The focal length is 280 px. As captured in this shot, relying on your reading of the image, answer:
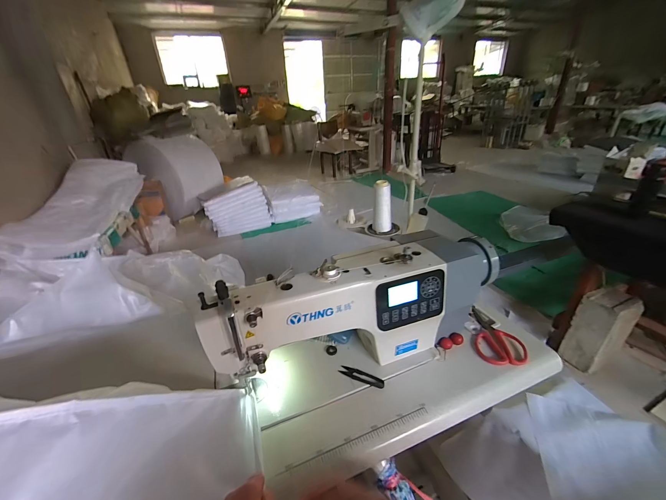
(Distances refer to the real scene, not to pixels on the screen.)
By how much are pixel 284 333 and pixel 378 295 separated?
0.18 metres

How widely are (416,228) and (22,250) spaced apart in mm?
2326

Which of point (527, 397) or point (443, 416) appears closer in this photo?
point (443, 416)

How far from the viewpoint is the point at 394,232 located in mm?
1014

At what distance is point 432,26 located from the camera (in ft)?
2.21

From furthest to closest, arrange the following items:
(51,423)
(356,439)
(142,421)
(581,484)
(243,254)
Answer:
(243,254)
(581,484)
(356,439)
(142,421)
(51,423)

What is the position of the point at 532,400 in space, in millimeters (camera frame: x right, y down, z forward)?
(529, 398, 751)

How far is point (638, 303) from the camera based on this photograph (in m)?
1.28

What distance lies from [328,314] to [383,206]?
0.56 metres

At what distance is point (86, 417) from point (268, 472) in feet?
0.90

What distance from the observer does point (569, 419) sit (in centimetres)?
70.8

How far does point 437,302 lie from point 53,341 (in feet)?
3.27

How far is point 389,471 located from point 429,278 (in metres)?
0.45

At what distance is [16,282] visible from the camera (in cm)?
124.2

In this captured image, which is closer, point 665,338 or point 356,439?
point 356,439

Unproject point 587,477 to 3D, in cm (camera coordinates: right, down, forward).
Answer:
(52.4, 46.8, 58.4)

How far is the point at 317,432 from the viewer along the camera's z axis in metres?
0.52

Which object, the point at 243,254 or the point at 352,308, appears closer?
the point at 352,308

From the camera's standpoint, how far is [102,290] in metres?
0.85

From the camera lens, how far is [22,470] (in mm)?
334

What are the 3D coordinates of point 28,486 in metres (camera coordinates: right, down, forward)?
(-0.354, 0.275, 0.330)

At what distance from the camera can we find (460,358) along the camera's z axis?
0.62m

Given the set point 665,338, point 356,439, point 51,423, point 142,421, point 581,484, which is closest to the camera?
point 51,423
